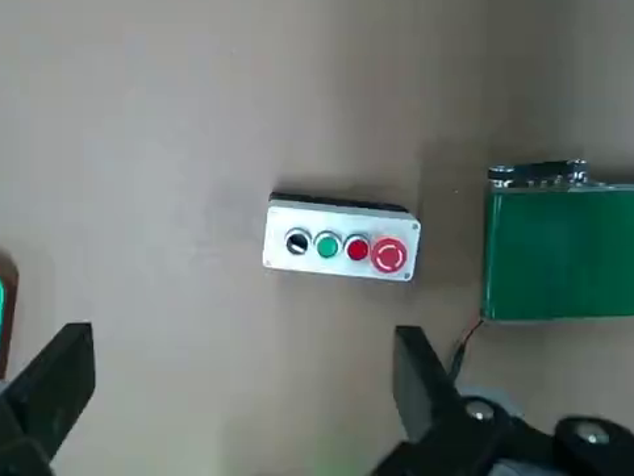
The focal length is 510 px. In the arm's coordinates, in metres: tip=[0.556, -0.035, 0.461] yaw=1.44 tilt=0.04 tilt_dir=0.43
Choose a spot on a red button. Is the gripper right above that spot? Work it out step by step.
Red button: pixel (387, 253)
Going straight down, the gripper lands at: (265, 147)
Error right in the image ≈ 0.132 m
Error up in the image ≈ -0.106 m
Image right, in the arm's axes = (cos(yaw), sin(yaw)) = (cos(1.44), sin(1.44)) = (0.130, 0.991)
Image up, in the arm's axes = (-sin(yaw), cos(yaw)) = (-0.991, 0.130)
Move = error right · image right + error up · image up = 0.132 · (0.130, 0.991) + (-0.106) · (-0.991, 0.130) = (0.122, 0.117) m
Goal = tip + move = (0.556, -0.035) + (0.122, 0.117) = (0.678, 0.082) m
Length of the move = √(0.122² + 0.117²) = 0.169 m
Lined up (within 0.02 m)? 0.169 ≥ 0.02, so no
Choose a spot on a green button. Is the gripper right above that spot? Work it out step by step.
Green button: pixel (326, 246)
Going straight down, the gripper lands at: (265, 147)
Error right in the image ≈ 0.067 m
Error up in the image ≈ -0.100 m
Image right, in the arm's axes = (cos(yaw), sin(yaw)) = (cos(1.44), sin(1.44)) = (0.130, 0.991)
Image up, in the arm's axes = (-sin(yaw), cos(yaw)) = (-0.991, 0.130)
Move = error right · image right + error up · image up = 0.067 · (0.130, 0.991) + (-0.100) · (-0.991, 0.130) = (0.108, 0.053) m
Goal = tip + move = (0.556, -0.035) + (0.108, 0.053) = (0.664, 0.018) m
Length of the move = √(0.108² + 0.053²) = 0.120 m
Lined up (within 0.02 m)? 0.120 ≥ 0.02, so no
